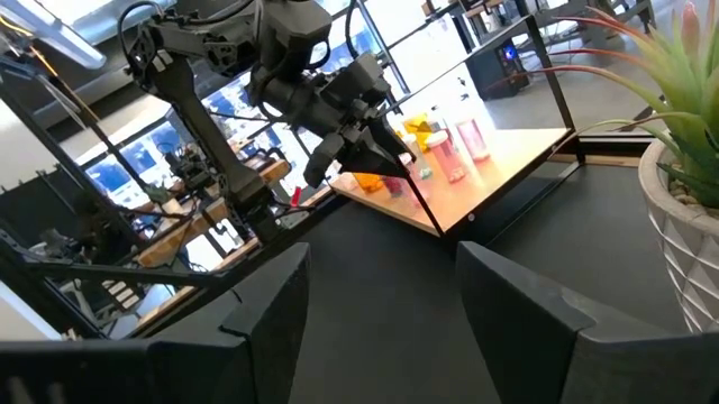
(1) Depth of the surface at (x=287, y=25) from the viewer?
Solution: 33.6 cm.
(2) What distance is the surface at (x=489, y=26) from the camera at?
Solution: 371.2 cm.
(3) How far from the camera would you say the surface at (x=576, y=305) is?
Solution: 6.7 cm.
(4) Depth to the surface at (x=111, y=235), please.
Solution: 178.9 cm.
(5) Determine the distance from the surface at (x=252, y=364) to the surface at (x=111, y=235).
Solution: 210.1 cm.
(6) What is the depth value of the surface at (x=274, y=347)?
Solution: 7.4 cm.
